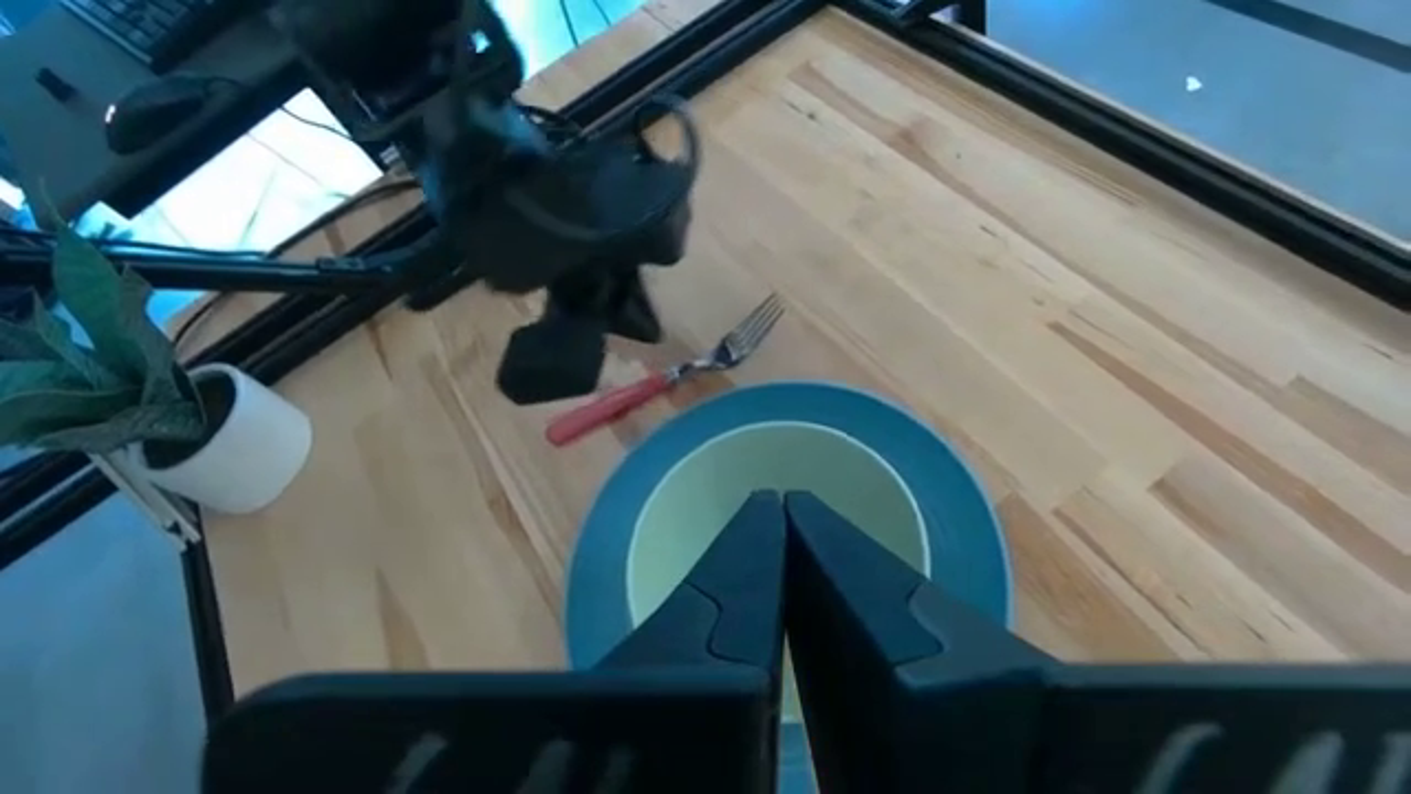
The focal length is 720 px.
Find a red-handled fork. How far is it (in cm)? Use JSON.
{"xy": [660, 387], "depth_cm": 52.3}
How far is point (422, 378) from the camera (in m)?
0.593
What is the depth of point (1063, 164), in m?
0.532
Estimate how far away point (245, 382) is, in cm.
54.2
